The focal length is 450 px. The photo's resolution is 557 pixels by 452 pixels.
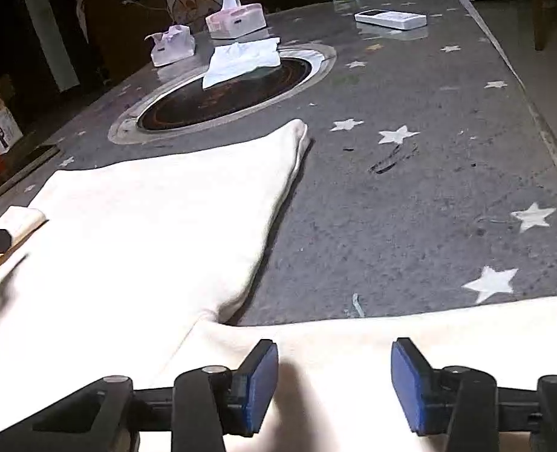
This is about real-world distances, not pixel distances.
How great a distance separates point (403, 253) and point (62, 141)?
57.6 centimetres

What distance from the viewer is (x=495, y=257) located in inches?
7.64

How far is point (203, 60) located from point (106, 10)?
10.958 ft

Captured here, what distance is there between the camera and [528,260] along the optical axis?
0.19 metres

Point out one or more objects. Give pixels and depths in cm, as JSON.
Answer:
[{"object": "round dark inset", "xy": [225, 95], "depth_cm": 54.1}, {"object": "cream garment", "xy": [140, 240], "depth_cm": 27.9}, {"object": "grey star-patterned tablecloth", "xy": [430, 198], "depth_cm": 24.5}]

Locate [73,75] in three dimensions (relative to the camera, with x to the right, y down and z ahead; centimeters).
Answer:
(-235.0, -169.3, 450.6)

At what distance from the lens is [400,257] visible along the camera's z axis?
0.21m

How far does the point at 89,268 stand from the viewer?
0.897 feet

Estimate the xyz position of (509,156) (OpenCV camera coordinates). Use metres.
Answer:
(0.146, -0.046, 0.258)

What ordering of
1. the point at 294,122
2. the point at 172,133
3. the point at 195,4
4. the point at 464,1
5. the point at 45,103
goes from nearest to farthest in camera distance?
the point at 294,122, the point at 172,133, the point at 464,1, the point at 195,4, the point at 45,103

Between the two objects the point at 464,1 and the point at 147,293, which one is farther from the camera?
the point at 464,1

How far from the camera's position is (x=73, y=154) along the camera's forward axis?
0.53 metres

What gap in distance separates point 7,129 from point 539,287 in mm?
2476

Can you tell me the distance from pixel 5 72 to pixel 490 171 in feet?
17.13

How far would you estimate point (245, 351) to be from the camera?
0.551 ft

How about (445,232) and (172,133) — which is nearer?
(445,232)

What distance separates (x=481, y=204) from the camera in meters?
0.23

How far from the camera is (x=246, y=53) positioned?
0.67 m
